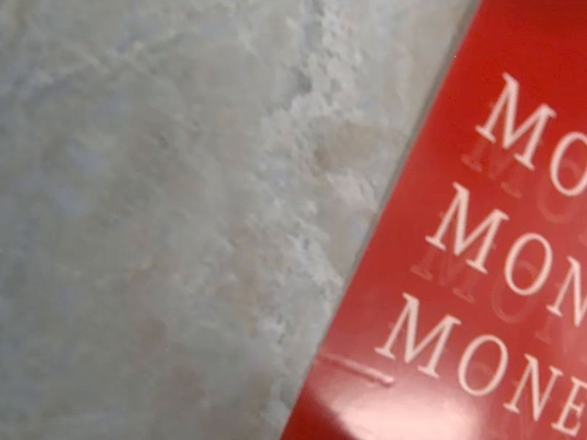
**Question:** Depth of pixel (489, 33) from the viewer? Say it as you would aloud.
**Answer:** nine centimetres

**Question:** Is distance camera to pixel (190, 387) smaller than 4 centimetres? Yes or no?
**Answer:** no

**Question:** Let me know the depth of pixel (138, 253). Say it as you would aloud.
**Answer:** eight centimetres

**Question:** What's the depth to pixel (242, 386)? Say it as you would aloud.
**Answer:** nine centimetres

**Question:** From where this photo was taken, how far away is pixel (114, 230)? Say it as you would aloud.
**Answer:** eight centimetres

